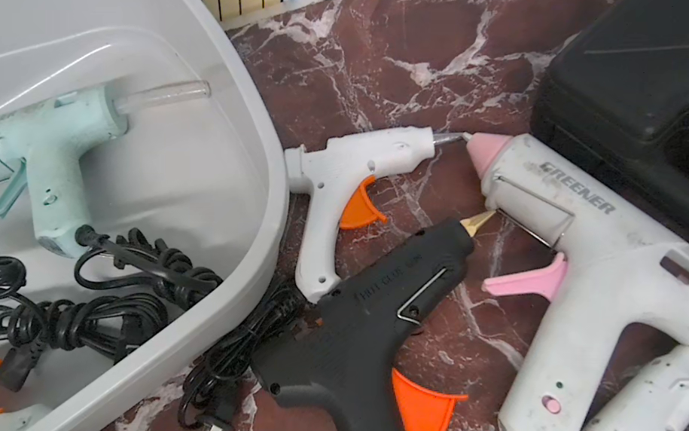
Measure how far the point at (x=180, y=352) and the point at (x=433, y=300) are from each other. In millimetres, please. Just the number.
146
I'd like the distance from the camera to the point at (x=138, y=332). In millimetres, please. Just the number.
308
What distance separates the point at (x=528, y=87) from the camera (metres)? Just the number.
0.384
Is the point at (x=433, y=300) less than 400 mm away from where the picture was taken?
yes
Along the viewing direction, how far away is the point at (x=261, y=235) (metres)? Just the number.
0.255
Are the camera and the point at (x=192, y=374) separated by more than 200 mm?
yes
